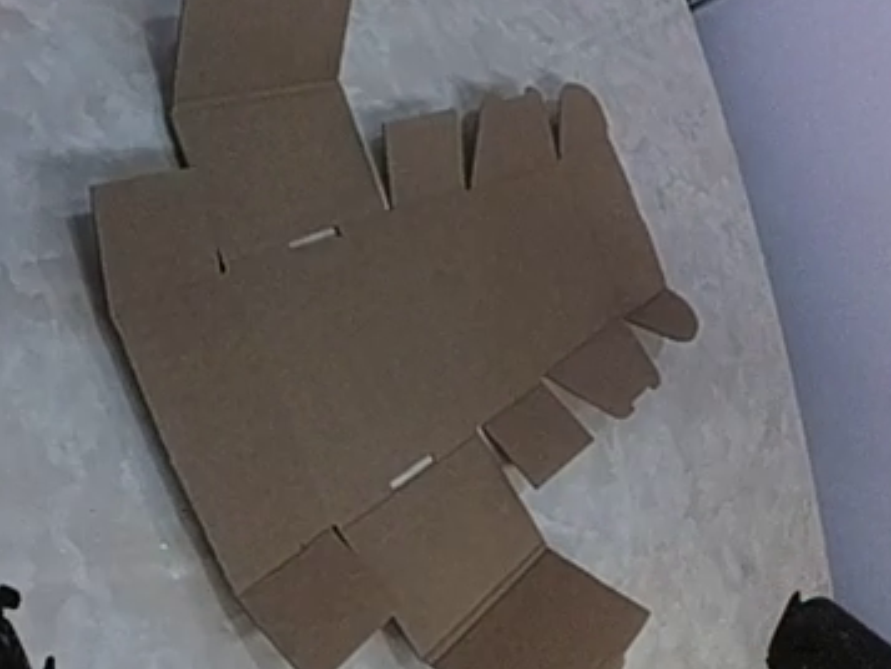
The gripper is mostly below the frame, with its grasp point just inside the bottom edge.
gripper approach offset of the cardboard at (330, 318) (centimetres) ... 24.2
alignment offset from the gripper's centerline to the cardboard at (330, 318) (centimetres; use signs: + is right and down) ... (-2.5, 10.1)
